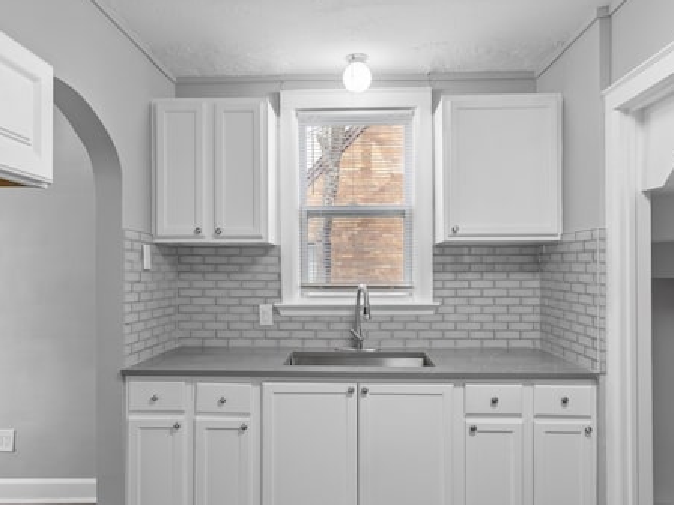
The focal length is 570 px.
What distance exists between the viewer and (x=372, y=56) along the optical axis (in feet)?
10.4

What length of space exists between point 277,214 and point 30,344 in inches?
67.0

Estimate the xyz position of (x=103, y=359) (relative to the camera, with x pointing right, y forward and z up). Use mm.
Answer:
(-1126, 2756, -519)

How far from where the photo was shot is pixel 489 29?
2.87 meters

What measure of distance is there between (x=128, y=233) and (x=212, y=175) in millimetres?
566

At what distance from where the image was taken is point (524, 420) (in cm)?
265

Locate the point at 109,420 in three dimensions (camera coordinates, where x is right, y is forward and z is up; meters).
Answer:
(-1.10, 2.76, -0.81)

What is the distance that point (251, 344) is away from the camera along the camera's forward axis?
3475mm

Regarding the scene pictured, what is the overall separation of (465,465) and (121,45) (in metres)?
2.59

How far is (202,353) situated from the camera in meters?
3.26

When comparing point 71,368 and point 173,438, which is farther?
point 71,368

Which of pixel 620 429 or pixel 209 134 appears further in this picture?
pixel 209 134

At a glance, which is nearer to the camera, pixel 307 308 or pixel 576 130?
pixel 576 130

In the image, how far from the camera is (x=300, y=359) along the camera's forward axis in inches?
132

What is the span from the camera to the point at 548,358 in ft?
10.0

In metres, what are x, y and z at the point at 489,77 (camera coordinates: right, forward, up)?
(0.90, 3.43, 1.04)

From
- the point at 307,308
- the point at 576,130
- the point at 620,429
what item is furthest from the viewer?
the point at 307,308

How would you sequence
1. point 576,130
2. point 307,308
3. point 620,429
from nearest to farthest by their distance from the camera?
1. point 620,429
2. point 576,130
3. point 307,308

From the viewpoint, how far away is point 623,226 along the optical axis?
248 cm

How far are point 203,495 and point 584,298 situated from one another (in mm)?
2074

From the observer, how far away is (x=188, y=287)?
3.51 meters

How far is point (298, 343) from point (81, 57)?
6.22ft

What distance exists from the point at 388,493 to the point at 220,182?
1830 millimetres
